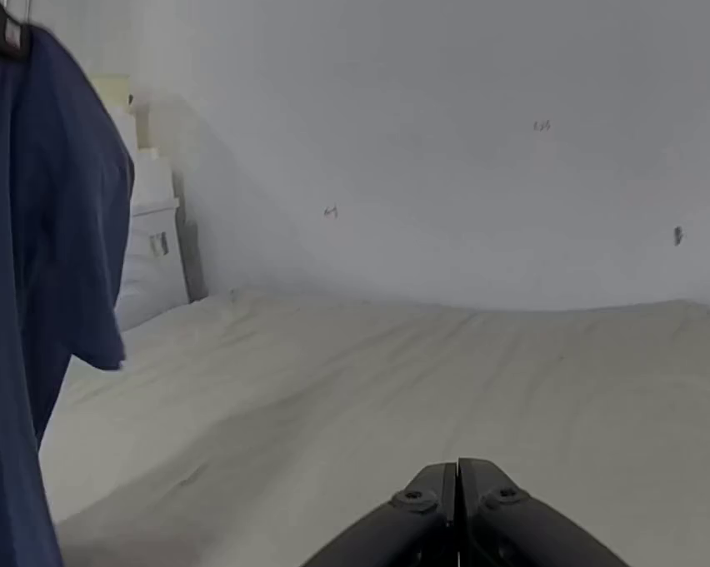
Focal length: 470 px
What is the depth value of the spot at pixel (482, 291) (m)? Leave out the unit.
1.250
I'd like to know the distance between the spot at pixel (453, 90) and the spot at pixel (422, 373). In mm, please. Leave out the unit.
750
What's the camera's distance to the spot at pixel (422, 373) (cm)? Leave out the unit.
84.7
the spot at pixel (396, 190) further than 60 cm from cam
Yes
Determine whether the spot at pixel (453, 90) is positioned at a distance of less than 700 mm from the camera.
No
